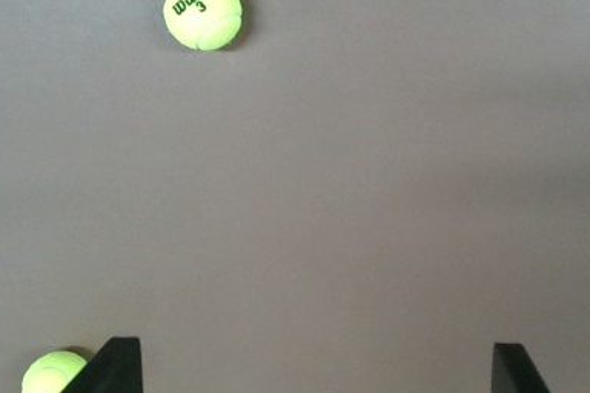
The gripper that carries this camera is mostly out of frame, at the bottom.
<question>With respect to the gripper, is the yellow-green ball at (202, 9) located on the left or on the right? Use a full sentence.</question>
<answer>Compared with the jaws, the yellow-green ball at (202, 9) is off to the left.</answer>
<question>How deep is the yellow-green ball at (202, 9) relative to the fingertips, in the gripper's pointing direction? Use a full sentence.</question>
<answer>Along the tool axis, the yellow-green ball at (202, 9) sits beyond the tool tip by 0.370 m.</answer>
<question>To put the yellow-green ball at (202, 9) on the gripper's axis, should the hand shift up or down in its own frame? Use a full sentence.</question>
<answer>To aim directly at the yellow-green ball at (202, 9), the end effector must shift, in its own frame, up.</answer>
